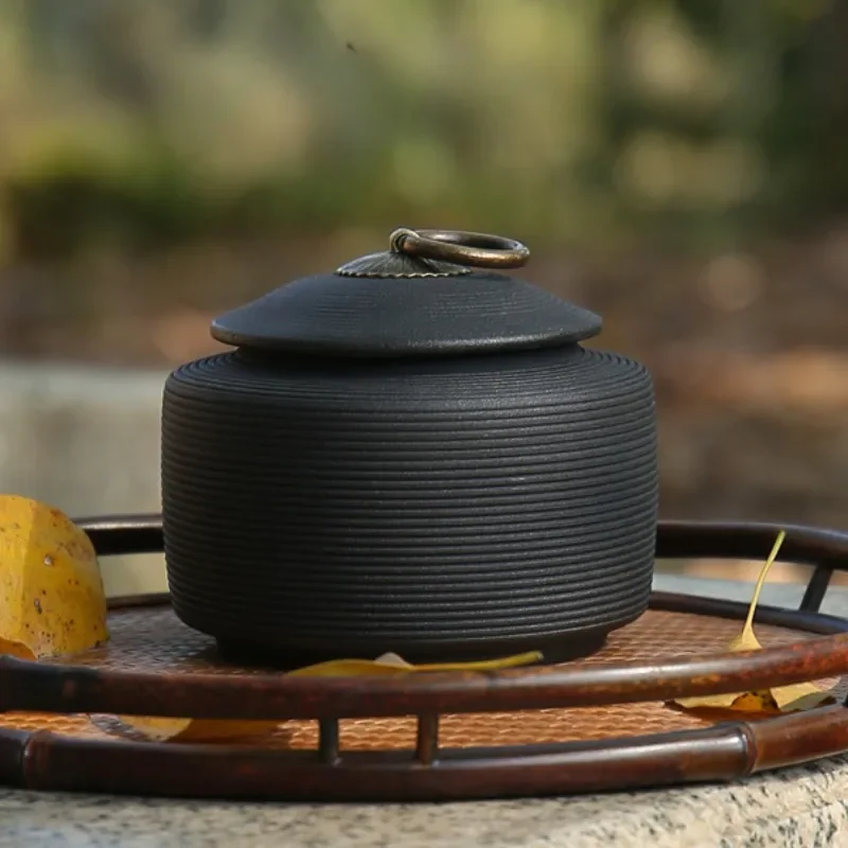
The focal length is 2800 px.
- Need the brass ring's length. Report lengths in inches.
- 1.3 inches
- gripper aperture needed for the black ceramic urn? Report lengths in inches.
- 4.2 inches
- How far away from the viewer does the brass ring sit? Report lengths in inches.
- 25.0 inches
